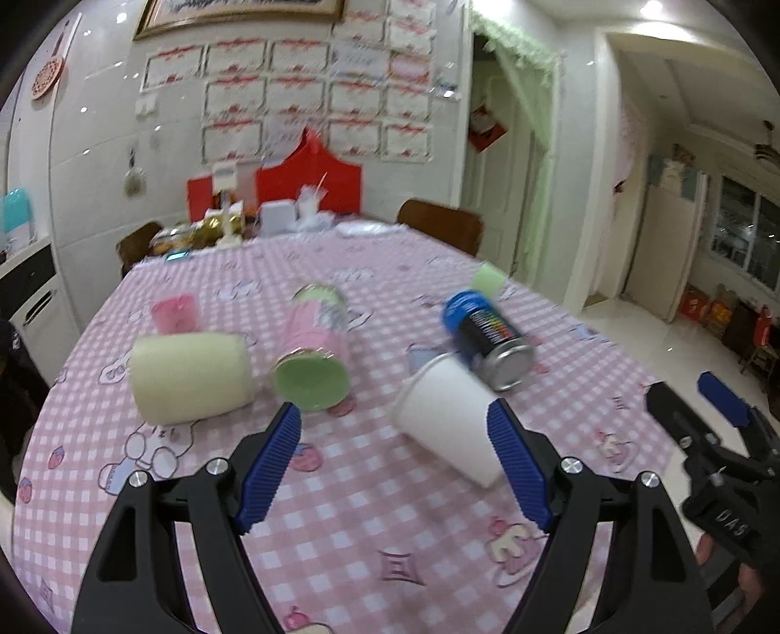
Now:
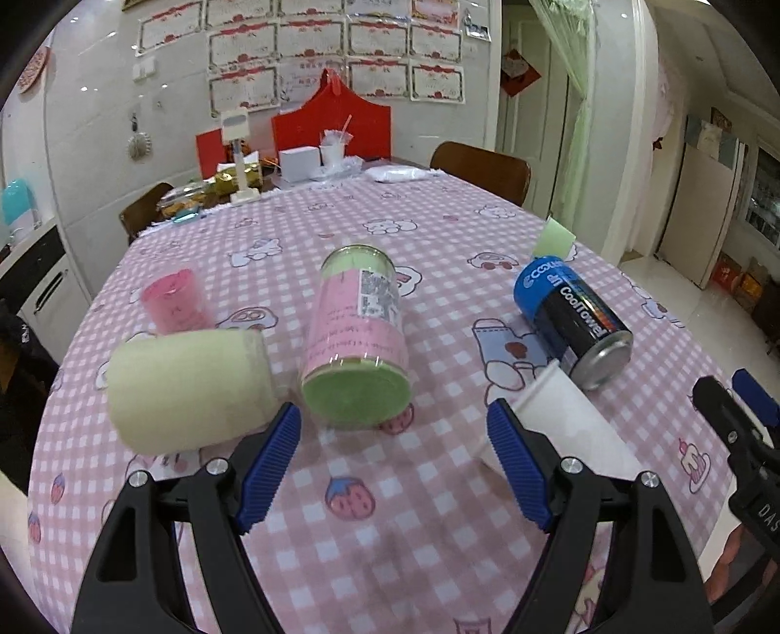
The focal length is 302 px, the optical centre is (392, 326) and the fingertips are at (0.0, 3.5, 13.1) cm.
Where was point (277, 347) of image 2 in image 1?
[256, 359]
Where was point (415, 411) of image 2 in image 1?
[356, 402]
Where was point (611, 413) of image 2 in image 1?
[524, 408]
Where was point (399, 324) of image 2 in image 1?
[344, 336]
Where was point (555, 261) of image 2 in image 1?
[474, 293]
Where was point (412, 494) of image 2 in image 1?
[349, 455]
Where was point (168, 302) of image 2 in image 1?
[175, 316]
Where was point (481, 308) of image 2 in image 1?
[417, 335]
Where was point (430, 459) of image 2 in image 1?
[364, 433]
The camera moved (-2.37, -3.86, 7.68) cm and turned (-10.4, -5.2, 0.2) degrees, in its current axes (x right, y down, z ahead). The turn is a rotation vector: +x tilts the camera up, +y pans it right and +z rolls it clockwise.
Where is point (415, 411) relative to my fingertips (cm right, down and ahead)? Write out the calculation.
Match in image 1: (356, 402)
Lens distortion: small
Without the rotation = (356, 402) rotated by (10.4, 5.2, -0.2) degrees = (384, 345)
Disparity in y = 345 - 411 = -66 px
Pixels from centre = 345 - 326 = 19 px
Depth = (focal length * move down - pixels from centre * move ahead) / disparity = (302 * (-3.86) - 19 * 7.68) / (-66) = (-1165.72 - 145.92) / (-66) = -1311.64 / (-66) = 19.9 cm
Right of the camera ~ 1.6 cm
Down from the camera ~ 5.8 cm
Offset = (right, down, depth) - fingertips = (1.6, 5.8, 19.9) - (0.0, 3.5, 13.1) = (1.6, 2.3, 6.8) cm
If I closed now, would that point be between the fingertips? no
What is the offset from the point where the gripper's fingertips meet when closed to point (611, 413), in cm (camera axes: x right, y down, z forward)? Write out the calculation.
Match in image 1: (524, 408)
Lens distortion: too large to triangulate
Estimated depth ~ 18.9 cm
Right of the camera ~ 17.8 cm
Down from the camera ~ 7.1 cm
Offset = (right, down, depth) - fingertips = (17.8, 7.1, 18.9) - (0.0, 3.5, 13.1) = (17.8, 3.6, 5.8) cm
If I closed now, would that point be between the fingertips? no
